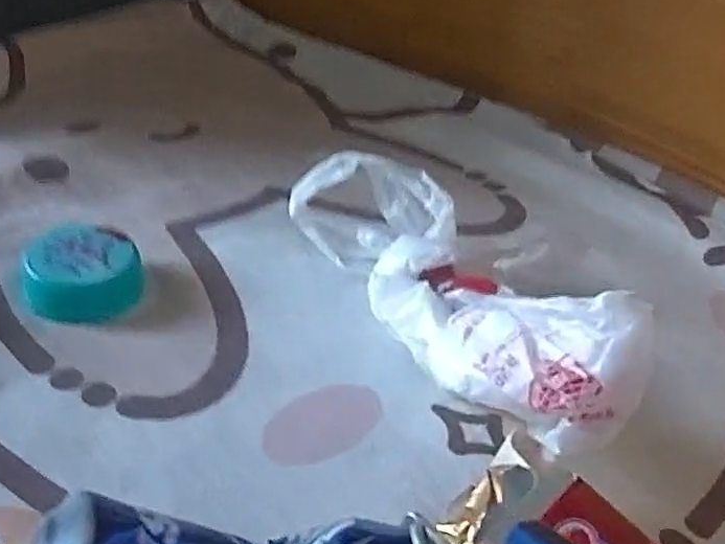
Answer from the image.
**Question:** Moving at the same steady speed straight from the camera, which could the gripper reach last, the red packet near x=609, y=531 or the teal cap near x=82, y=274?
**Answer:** The teal cap

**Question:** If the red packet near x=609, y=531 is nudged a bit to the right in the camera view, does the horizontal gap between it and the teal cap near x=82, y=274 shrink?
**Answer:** No

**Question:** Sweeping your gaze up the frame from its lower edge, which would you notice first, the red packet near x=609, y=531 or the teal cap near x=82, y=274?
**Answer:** The red packet

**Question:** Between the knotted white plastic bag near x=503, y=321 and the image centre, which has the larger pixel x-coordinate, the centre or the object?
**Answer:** The object

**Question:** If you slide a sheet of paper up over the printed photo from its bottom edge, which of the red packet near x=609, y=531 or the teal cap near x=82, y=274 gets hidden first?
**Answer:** The red packet

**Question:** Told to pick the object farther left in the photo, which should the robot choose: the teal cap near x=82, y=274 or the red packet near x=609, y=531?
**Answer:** The teal cap

